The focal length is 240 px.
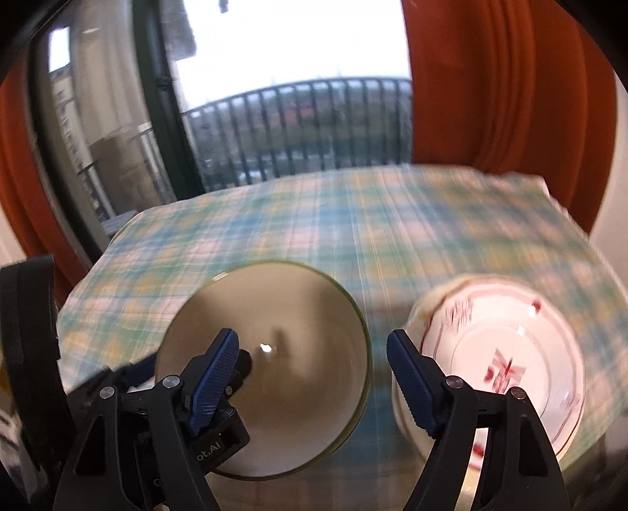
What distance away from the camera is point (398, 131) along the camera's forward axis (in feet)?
1.900

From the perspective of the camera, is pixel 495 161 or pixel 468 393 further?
pixel 495 161

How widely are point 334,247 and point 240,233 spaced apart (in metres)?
0.166

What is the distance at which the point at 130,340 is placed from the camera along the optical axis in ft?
0.802

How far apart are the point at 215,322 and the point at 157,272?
0.877 feet

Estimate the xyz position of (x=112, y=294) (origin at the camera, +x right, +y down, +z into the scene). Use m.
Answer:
(-0.354, 0.044, 0.318)

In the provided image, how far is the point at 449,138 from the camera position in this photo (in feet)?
1.430

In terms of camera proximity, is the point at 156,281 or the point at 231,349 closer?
the point at 231,349

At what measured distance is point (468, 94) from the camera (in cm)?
33.6

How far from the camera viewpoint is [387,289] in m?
0.262

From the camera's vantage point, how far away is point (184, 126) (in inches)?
22.95

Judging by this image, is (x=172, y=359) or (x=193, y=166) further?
(x=193, y=166)

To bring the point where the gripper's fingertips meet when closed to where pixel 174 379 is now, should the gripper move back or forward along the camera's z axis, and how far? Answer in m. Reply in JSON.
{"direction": "back", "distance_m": 0.060}

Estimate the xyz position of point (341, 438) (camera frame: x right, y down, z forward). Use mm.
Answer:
(13, 76, 89)

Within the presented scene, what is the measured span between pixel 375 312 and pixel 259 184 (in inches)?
16.47

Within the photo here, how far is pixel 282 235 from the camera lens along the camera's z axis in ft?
1.197

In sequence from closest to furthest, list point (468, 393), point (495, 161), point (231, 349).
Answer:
point (468, 393)
point (231, 349)
point (495, 161)

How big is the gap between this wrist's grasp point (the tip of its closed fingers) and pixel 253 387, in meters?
0.062

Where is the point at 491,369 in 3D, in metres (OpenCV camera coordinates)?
(0.149, 0.083, 0.149)

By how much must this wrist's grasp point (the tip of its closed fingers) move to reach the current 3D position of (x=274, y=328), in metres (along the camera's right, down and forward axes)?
(-0.027, 0.003, 0.030)

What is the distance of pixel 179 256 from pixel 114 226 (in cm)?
149.5

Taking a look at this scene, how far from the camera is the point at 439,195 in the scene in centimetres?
41.0

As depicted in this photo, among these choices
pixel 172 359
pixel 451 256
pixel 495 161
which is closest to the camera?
pixel 172 359

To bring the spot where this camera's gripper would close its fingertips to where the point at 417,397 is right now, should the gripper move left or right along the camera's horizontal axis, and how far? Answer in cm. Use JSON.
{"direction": "right", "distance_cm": 3.7}

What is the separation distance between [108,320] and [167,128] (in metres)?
0.561

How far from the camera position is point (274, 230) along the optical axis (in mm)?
378

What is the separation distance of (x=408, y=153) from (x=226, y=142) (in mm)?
549
